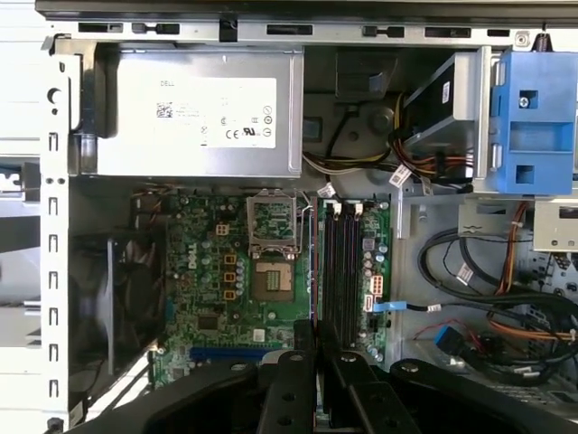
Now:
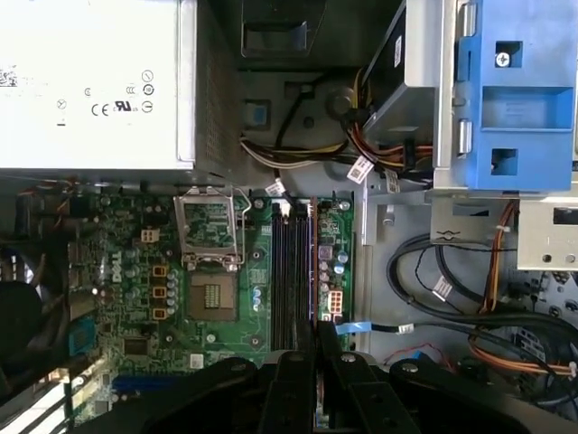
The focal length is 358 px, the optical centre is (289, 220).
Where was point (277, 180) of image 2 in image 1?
[328, 184]
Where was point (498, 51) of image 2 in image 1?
[520, 96]
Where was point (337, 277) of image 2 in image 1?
[377, 264]
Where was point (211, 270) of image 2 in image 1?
[273, 259]
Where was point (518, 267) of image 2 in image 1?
[533, 250]
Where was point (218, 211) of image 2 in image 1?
[278, 209]
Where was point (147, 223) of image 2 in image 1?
[219, 219]
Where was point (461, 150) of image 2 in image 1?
[494, 165]
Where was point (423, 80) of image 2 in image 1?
[466, 115]
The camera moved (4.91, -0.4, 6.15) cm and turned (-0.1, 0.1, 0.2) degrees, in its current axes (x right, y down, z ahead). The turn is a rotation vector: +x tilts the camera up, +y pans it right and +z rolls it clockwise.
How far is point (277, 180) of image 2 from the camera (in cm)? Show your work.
Match in image 1: (328, 184)
Lens distortion: small
Corrected for the turn = (328, 184) rotated by (0.1, -0.1, -0.2) degrees = (327, 183)
Parallax in x = 327 − 277 = 50 px
Pixels from centre = 327 − 289 = 38 px
Depth = (focal length × move right − pixels from centre × move ahead) ÷ parallax = (358 × 4.91 − 38 × 6.15) ÷ 50 = (1757.78 − 233.7) ÷ 50 = 1524.08 ÷ 50 = 30.5 cm
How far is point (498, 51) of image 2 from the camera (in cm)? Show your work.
Match in image 1: (520, 96)
Lens distortion: small
Corrected for the turn = (520, 96) rotated by (0.1, -0.1, -0.2) degrees = (519, 95)
Parallax in y = 95 − 51 = 44 px
Pixels from centre = 95 − 220 = -125 px
Depth = (focal length × move down − pixels from centre × move ahead) ÷ parallax = (358 × (-0.4) − (-125) × 6.15) ÷ 44 = (-143.2 − (-768.75)) ÷ 44 = 625.55 ÷ 44 = 14.2 cm
